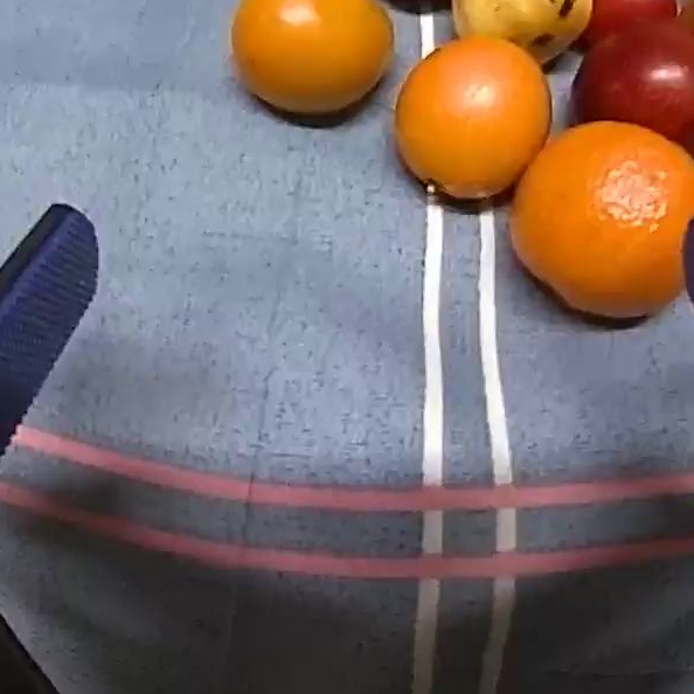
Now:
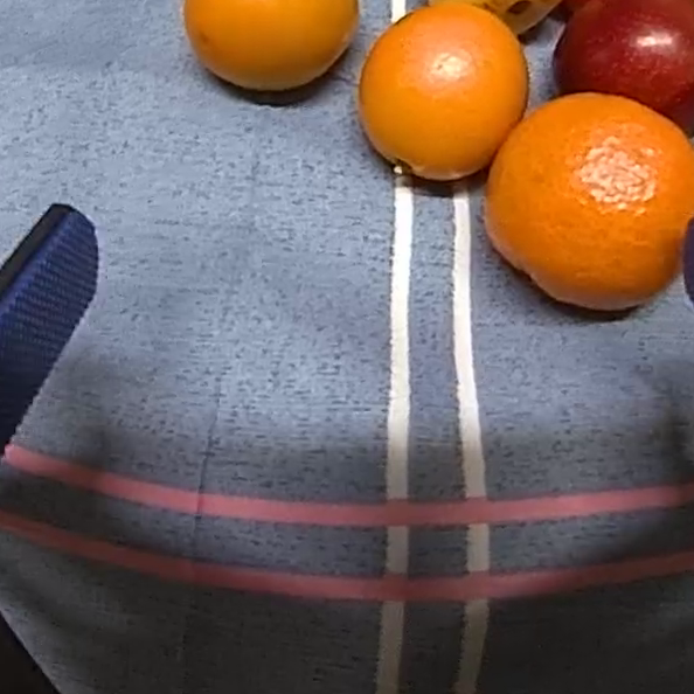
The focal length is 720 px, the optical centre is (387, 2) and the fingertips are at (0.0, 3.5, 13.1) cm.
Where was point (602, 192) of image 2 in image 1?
[620, 210]
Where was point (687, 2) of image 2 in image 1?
out of view
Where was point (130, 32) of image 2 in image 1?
[176, 55]
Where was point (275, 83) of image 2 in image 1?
[316, 107]
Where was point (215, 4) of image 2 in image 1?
[262, 32]
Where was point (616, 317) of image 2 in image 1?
[628, 324]
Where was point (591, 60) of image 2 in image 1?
[608, 90]
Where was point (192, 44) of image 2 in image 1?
[237, 69]
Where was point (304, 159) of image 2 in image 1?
[343, 178]
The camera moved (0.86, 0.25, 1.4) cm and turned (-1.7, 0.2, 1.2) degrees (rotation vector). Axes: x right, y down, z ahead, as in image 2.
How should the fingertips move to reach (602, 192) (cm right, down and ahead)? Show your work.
Match in image 1: (620, 210)
Lens distortion: too large to triangulate
Estimated depth ≈ 12.1 cm
Right of the camera ≈ 3.8 cm
Down from the camera ≈ 3.4 cm
Offset = (right, down, depth) − fingertips = (3.8, 3.4, 12.1) − (0.0, 3.5, 13.1) = (3.8, -0.1, -1.0) cm
Is that point where the fingertips would close? maybe
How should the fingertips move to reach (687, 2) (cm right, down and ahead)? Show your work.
Match in image 1: out of view, so can't triangulate
Estimated depth ≈ 15.7 cm
Right of the camera ≈ 7.0 cm
Down from the camera ≈ 0.0 cm
Offset = (right, down, depth) − fingertips = (7.0, 0.0, 15.7) − (0.0, 3.5, 13.1) = (7.0, -3.5, 2.6) cm
Is that point where the fingertips would close? no
